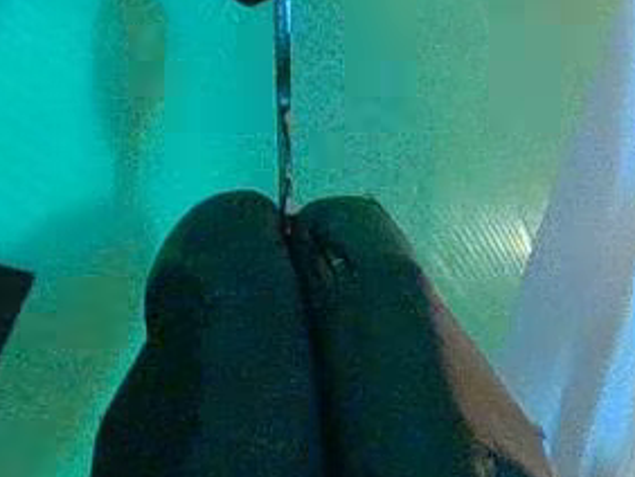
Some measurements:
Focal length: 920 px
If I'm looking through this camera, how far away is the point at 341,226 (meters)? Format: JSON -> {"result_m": 0.088}
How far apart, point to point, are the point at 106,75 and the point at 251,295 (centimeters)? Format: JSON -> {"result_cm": 6.4}
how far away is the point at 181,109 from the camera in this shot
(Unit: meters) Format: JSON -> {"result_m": 0.144}
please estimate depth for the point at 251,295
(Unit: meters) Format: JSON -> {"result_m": 0.076}
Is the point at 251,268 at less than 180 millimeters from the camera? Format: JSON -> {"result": true}
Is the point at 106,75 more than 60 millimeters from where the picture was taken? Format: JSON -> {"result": true}
